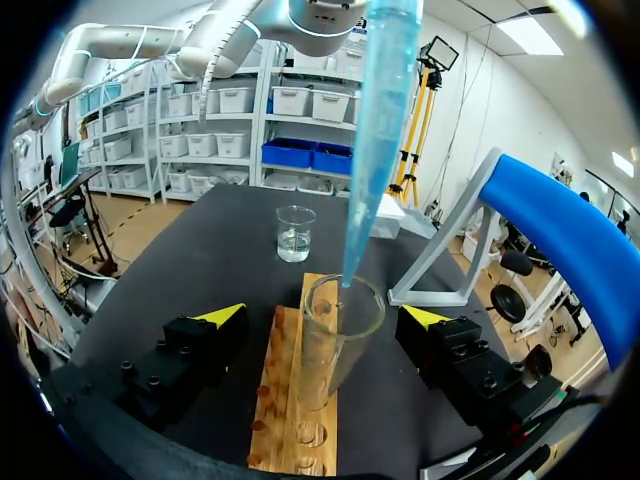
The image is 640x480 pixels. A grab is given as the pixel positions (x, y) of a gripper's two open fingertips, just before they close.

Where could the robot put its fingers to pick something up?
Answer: [[269, 227], [319, 231]]

